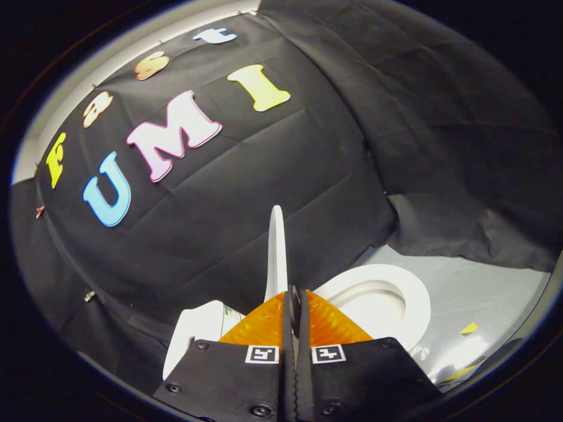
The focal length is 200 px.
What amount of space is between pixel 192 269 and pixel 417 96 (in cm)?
121.0

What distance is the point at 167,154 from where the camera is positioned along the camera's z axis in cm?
64.3

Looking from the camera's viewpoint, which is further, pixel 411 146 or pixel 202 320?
pixel 411 146

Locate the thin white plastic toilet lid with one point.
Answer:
[276, 252]

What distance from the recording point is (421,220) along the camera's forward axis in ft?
2.797

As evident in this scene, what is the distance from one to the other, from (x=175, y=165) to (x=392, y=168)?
0.966 m

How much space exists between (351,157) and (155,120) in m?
0.888

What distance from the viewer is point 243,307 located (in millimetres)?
826

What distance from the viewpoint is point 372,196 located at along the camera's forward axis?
89.9cm

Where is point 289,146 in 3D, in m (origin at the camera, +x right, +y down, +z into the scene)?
(0.028, -0.287, 0.724)

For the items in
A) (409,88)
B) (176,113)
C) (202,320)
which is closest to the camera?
(202,320)

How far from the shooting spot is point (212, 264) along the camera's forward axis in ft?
2.475

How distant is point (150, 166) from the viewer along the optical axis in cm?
63.8

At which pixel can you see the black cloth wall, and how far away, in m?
(244, 192), 0.721 m

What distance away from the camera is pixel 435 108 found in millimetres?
447

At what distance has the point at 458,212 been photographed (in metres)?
0.641

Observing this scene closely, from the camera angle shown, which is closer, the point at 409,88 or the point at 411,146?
the point at 409,88

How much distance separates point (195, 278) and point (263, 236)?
0.378 meters

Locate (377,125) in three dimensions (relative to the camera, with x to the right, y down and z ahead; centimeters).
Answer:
(41.9, -44.9, 72.6)

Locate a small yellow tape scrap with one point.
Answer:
[469, 328]
